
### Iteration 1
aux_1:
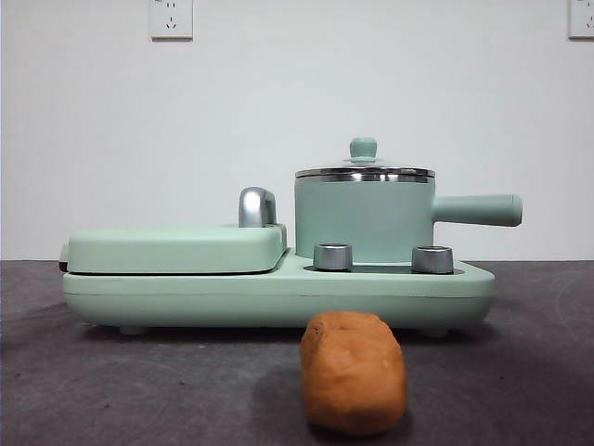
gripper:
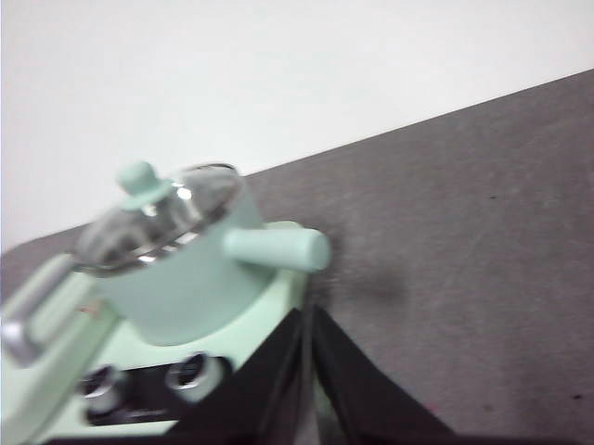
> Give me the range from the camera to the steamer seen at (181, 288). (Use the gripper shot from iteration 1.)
Around 0.320 meters.
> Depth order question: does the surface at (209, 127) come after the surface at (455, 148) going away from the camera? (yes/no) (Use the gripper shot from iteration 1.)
Yes.

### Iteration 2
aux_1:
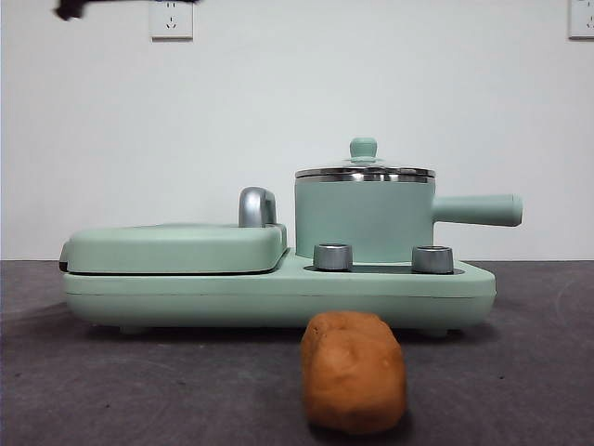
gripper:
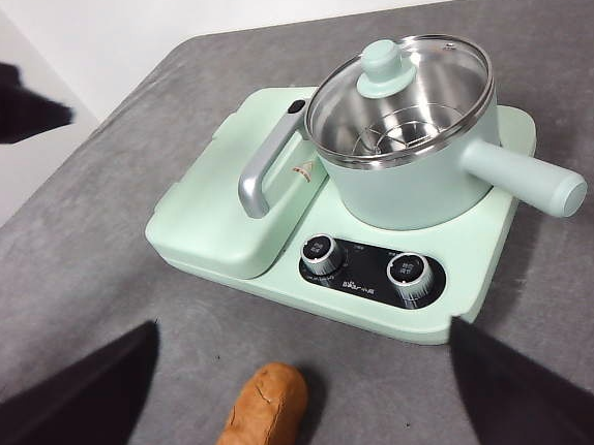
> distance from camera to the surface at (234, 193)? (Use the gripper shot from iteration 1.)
It's about 0.343 meters away.
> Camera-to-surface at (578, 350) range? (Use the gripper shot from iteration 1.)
Maybe 0.276 meters.
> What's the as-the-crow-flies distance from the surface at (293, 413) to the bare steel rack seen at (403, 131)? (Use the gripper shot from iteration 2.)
Around 0.246 meters.
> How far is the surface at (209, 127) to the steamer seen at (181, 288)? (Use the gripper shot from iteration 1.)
Close to 0.504 meters.
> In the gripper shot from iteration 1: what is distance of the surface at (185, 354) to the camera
That's 0.334 meters.
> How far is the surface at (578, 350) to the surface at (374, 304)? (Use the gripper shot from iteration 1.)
About 0.157 meters, straight-line.
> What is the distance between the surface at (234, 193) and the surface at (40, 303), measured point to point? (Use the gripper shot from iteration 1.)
About 0.193 meters apart.
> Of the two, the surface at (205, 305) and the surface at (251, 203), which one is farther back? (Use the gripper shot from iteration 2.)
That's the surface at (205, 305).
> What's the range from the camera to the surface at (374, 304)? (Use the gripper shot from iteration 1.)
Approximately 0.381 meters.
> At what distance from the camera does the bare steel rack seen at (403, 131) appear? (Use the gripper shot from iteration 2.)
About 0.380 meters from the camera.
